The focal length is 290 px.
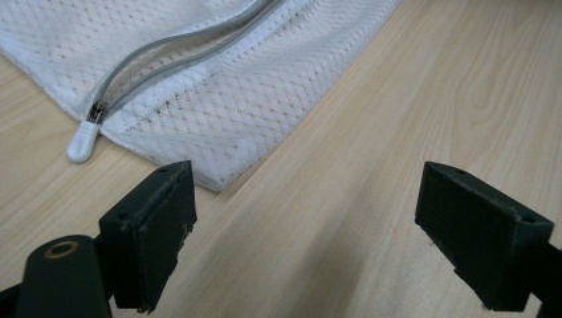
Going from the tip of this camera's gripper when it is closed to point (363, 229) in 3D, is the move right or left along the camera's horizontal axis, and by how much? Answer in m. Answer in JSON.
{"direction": "right", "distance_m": 0.027}

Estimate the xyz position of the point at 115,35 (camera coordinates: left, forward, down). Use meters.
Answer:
(0.102, 0.177, -0.077)

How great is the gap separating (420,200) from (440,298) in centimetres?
5.4

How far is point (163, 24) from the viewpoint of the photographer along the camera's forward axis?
0.606 feet

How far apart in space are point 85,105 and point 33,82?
3.8 cm

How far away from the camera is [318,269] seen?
0.12 meters

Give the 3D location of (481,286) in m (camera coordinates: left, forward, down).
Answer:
(-0.050, 0.071, 0.032)

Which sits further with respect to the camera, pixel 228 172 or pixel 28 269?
pixel 228 172

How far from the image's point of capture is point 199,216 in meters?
0.12

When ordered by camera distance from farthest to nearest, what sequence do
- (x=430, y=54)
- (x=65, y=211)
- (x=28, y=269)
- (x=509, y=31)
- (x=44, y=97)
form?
(x=509, y=31) → (x=430, y=54) → (x=44, y=97) → (x=65, y=211) → (x=28, y=269)

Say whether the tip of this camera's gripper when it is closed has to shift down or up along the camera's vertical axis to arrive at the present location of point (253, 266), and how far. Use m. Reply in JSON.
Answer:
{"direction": "down", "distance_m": 0.036}

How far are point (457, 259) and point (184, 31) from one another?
0.569 ft

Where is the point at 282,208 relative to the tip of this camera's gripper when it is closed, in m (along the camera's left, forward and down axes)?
(0.009, 0.017, 0.015)

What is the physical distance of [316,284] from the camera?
116 millimetres

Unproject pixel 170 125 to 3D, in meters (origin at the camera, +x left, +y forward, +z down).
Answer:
(0.057, 0.147, -0.017)

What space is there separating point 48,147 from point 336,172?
138mm

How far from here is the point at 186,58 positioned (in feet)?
0.54

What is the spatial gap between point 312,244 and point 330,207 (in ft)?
0.06

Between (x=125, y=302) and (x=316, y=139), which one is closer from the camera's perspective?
(x=125, y=302)

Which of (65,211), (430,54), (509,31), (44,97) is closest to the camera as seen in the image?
(65,211)

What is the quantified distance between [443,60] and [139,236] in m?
0.21

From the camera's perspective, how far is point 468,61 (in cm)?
19.3

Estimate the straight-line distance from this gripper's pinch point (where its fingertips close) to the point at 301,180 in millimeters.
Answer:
25

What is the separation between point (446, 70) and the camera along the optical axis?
0.19 metres

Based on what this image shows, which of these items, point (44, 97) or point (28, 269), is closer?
point (28, 269)

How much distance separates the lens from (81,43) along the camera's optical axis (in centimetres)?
17.1

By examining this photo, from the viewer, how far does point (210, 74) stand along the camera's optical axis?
16.5 cm
